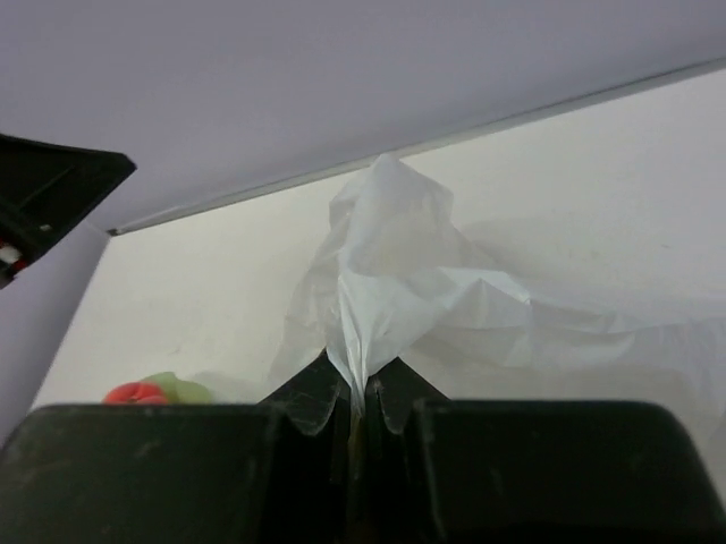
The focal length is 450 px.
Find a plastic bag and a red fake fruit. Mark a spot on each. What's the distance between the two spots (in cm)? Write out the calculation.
Plastic bag: at (480, 328), depth ≈ 44.3 cm
Red fake fruit: at (137, 391), depth ≈ 51.5 cm
Gap across the image ≈ 38.6 cm
Depth gap = 51.5 − 44.3 = 7.2 cm
Distance = √(gap across the image² + depth gap²) = √(38.6² + 7.2²) = 39.3 cm
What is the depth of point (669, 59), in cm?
54.1
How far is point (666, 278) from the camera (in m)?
0.421
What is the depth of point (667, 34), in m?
0.518
